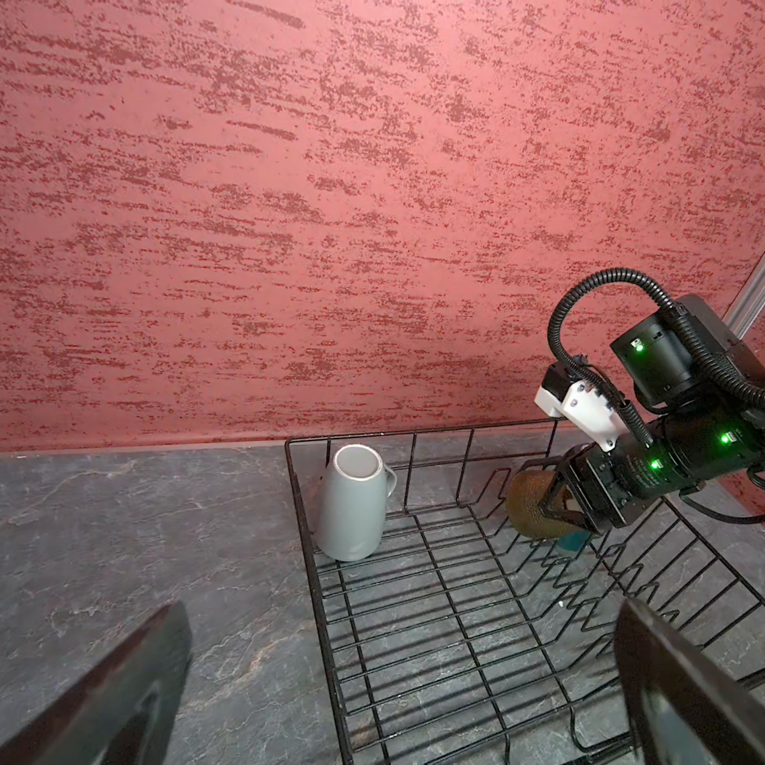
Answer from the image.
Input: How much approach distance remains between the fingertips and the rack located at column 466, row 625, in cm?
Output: roughly 24.9 centimeters
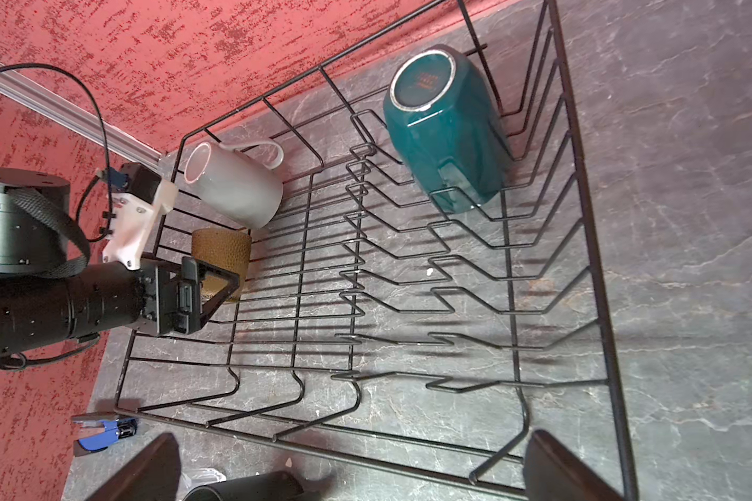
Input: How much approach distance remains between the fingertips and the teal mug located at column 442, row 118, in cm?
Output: roughly 18.4 centimeters
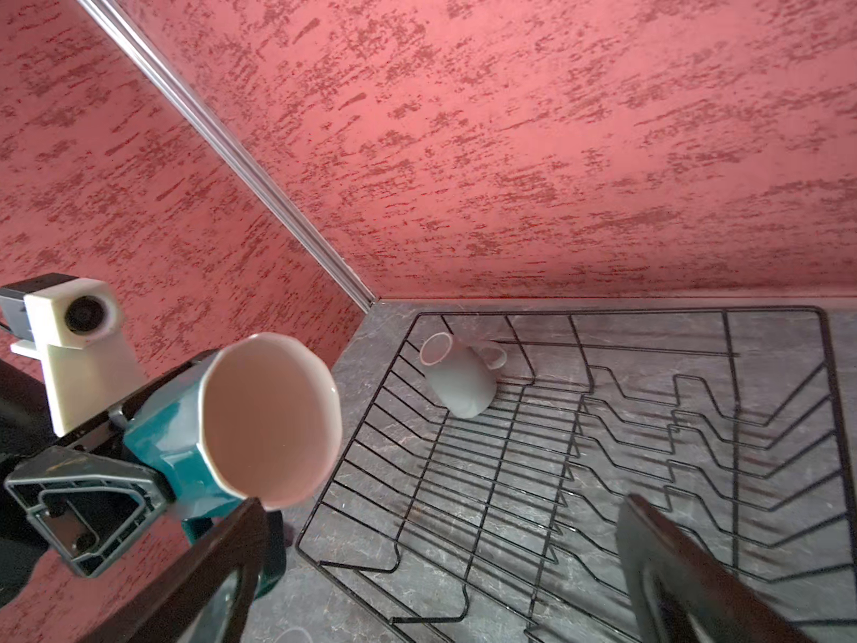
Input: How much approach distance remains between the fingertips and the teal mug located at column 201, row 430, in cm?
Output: roughly 5.6 centimeters
